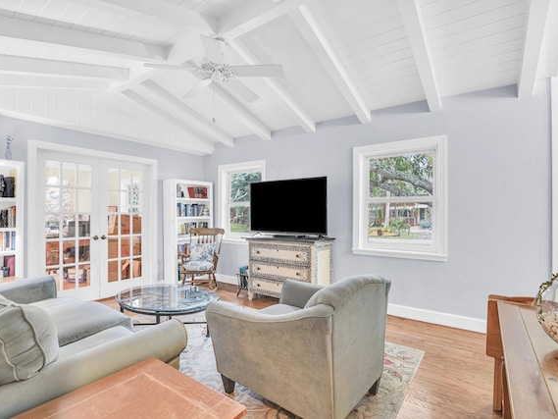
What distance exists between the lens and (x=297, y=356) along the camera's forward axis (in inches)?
62.1

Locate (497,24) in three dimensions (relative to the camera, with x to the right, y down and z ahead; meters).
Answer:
(1.69, -1.43, 2.39)

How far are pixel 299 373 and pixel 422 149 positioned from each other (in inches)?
111

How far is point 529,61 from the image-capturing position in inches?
98.2

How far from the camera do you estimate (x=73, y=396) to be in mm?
1046

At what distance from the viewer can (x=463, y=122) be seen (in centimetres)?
317

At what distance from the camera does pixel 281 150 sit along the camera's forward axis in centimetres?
455

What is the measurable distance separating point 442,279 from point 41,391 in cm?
340

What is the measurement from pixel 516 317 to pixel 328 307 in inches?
34.9

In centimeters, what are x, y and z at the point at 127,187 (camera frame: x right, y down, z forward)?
(-224, -32, 456)

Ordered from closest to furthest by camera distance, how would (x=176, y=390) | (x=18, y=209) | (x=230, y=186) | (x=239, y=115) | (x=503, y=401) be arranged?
1. (x=176, y=390)
2. (x=503, y=401)
3. (x=18, y=209)
4. (x=239, y=115)
5. (x=230, y=186)

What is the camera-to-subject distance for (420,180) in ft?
11.6

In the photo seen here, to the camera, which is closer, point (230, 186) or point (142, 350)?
point (142, 350)

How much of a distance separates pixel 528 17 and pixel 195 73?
7.98ft

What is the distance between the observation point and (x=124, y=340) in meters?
1.37

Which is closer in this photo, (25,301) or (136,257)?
(25,301)

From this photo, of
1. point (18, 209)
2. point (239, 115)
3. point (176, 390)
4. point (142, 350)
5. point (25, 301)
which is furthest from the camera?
point (239, 115)

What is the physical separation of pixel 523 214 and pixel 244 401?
292cm

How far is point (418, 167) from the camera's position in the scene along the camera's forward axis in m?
3.54

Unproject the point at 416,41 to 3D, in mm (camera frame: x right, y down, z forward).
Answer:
(1100, -1346, 2476)

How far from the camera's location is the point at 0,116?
335cm

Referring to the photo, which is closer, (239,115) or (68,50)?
(68,50)

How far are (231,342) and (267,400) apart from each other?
525mm
